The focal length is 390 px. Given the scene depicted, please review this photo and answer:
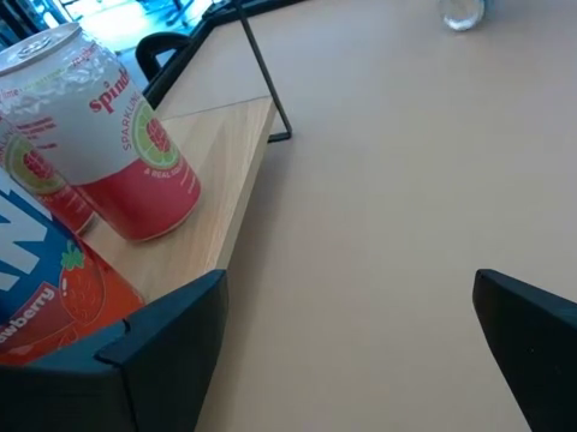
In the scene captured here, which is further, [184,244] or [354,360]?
[184,244]

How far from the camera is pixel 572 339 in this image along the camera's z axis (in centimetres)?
6.7

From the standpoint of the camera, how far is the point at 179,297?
8.8 centimetres

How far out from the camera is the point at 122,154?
22.3cm

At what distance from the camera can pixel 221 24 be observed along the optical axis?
78.0 centimetres

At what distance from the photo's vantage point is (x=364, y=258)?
0.259 meters

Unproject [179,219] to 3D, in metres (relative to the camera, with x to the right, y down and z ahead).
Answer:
(-0.071, 0.002, 0.262)

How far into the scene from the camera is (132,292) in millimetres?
212

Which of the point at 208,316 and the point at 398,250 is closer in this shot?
the point at 208,316

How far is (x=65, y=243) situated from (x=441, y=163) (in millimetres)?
253

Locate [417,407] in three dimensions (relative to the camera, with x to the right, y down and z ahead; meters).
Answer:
(0.063, 0.094, 0.184)

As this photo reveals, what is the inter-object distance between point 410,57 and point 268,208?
25.5cm

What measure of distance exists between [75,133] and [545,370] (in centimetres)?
22.1

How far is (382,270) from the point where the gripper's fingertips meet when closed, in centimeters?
14.6

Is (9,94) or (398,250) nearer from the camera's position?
(9,94)

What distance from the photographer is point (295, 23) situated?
648 millimetres

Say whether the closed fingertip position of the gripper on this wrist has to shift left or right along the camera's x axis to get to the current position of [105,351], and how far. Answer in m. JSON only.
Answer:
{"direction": "left", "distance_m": 0.047}

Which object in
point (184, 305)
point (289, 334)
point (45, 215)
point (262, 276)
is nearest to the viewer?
point (184, 305)

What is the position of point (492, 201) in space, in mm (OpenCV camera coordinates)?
(139, -10, 255)

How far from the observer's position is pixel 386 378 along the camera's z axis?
0.199m

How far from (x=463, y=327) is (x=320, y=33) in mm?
505

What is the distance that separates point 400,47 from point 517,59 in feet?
0.458

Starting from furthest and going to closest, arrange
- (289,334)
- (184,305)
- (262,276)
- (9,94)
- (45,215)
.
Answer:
(262,276)
(289,334)
(9,94)
(45,215)
(184,305)

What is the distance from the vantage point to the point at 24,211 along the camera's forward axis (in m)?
0.157

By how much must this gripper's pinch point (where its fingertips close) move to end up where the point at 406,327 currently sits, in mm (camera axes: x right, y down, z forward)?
(49, 42, 106)

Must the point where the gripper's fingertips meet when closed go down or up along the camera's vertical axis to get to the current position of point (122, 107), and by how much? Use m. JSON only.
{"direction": "up", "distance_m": 0.079}

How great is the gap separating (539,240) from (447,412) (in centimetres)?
11.7
